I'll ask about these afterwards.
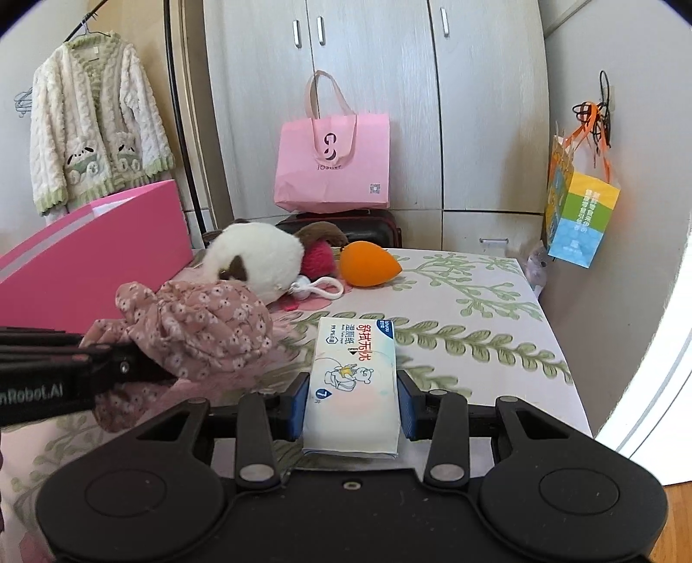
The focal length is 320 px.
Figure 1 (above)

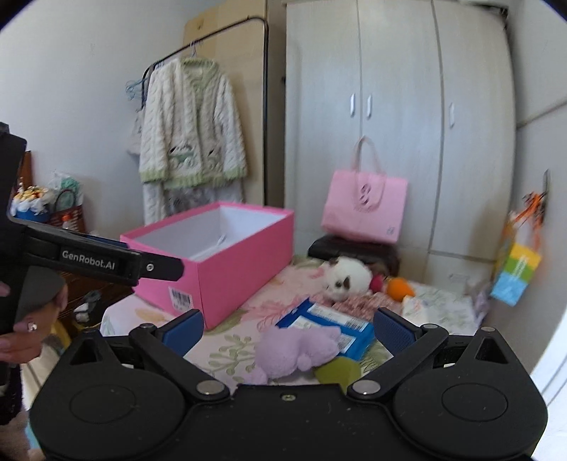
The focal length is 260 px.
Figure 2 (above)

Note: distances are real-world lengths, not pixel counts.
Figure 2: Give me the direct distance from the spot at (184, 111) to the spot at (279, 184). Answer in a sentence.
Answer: The spot at (184, 111) and the spot at (279, 184) are 26 inches apart.
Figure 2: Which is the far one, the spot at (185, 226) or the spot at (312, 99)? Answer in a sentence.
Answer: Depth comparison of the spot at (185, 226) and the spot at (312, 99): the farther is the spot at (312, 99).
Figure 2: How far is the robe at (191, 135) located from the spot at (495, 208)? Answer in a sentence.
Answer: The segment joining the robe at (191, 135) and the spot at (495, 208) has a length of 54 inches.
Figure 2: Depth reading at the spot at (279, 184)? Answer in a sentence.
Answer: From where the picture was taken, the spot at (279, 184) is about 57 inches away.
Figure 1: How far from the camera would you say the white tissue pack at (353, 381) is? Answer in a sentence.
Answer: The white tissue pack at (353, 381) sits 5 inches from the camera.
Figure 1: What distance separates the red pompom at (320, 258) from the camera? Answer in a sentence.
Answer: In camera coordinates, the red pompom at (320, 258) has a depth of 11 inches.
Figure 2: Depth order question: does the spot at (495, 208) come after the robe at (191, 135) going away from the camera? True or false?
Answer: false
